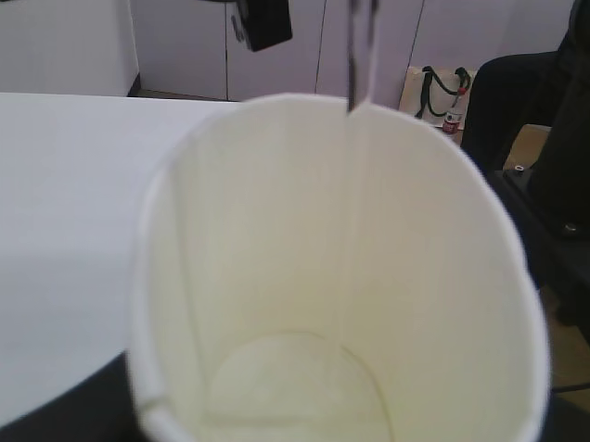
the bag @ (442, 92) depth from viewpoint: 1.87 meters
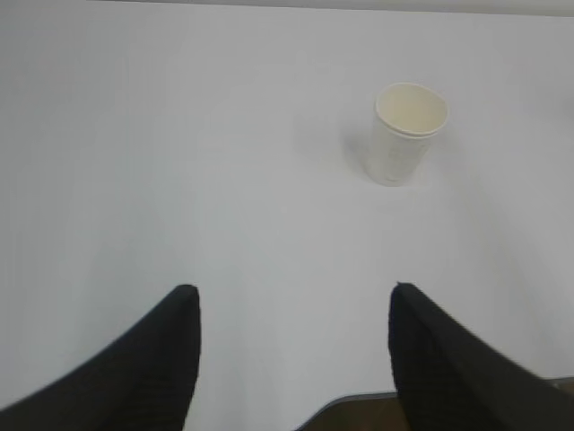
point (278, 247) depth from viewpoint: 0.42 meters
